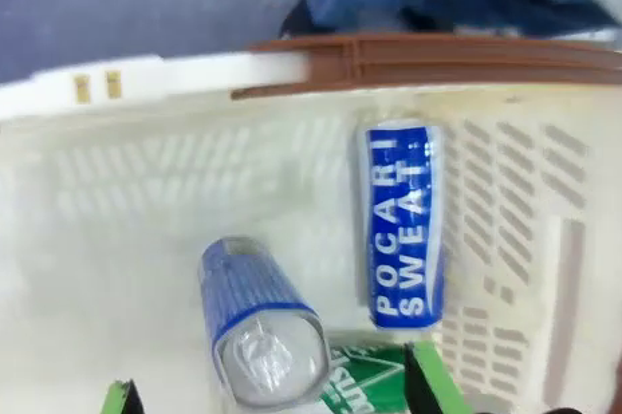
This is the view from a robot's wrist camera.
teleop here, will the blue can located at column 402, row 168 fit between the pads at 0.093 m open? Yes.
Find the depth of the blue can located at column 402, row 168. 27.6 cm.
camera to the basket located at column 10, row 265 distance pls 30.1 cm.
